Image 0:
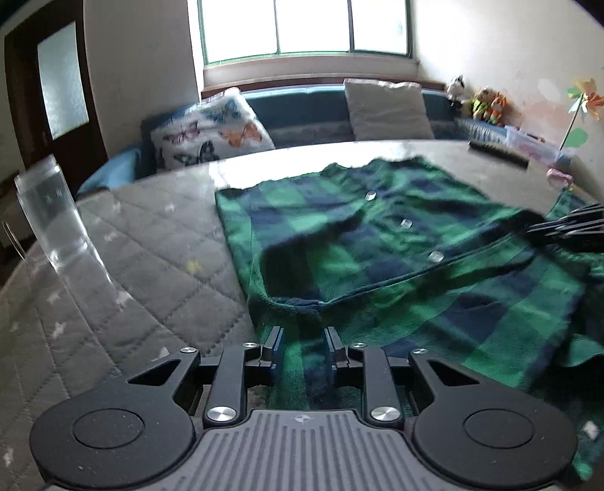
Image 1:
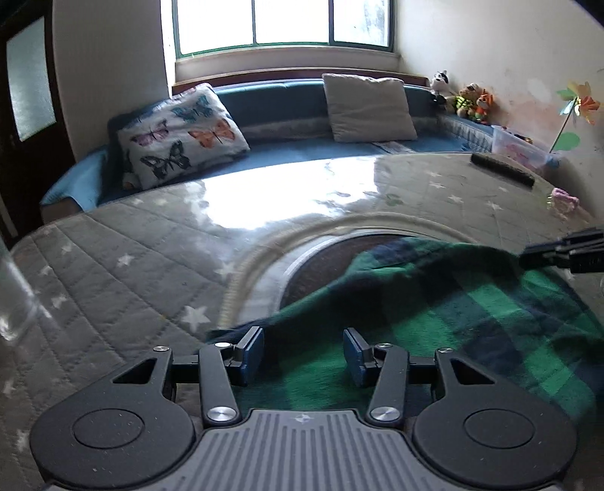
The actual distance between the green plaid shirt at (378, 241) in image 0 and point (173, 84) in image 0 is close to 194.9 centimetres.
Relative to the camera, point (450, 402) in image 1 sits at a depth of 6.2 centimetres.
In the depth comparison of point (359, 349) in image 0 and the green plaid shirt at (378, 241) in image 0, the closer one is point (359, 349) in image 0.
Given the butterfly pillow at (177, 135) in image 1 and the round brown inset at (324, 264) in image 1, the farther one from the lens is the butterfly pillow.
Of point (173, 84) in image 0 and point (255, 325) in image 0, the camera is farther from point (173, 84) in image 0.
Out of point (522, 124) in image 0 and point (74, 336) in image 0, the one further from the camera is point (522, 124) in image 0.
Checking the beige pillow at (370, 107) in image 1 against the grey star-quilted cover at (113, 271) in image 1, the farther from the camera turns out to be the beige pillow.
